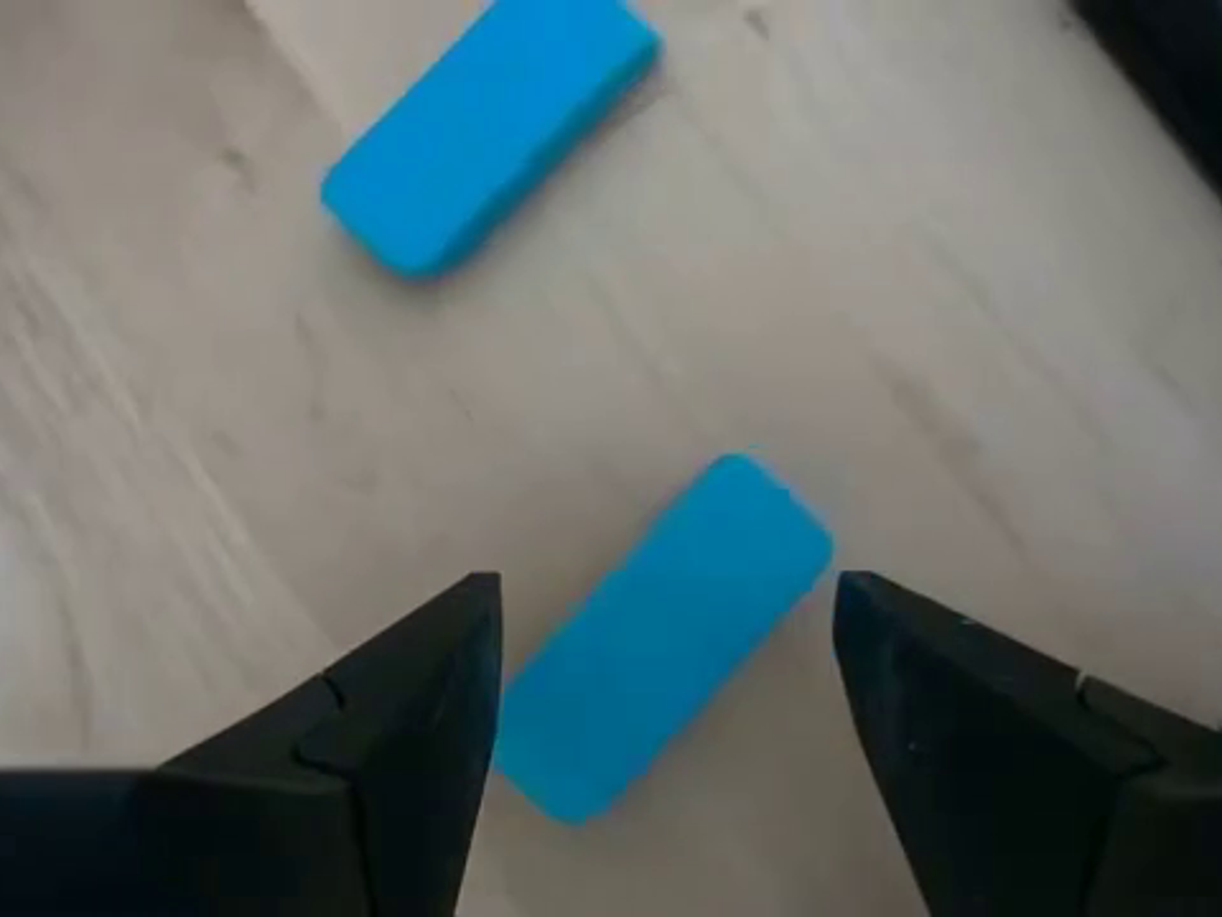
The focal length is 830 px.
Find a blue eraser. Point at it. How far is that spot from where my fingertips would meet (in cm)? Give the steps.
Where the fingertips would meet: at (671, 605), depth ≈ 10.9 cm
Blue eraser: at (627, 671), depth ≈ 11.8 cm
Ahead = object depth − fingertip depth = 11.8 − 10.9 = 0.9 cm
Right of the fingertips ≈ -0.5 cm
Down from the fingertips ≈ 1.1 cm
Distance = √(ahead² + right² + down²) = √(0.9² + (-0.5)² + 1.1²) = 1.5 cm
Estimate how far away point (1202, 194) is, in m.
0.137
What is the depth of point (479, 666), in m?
0.090
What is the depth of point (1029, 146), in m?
0.137
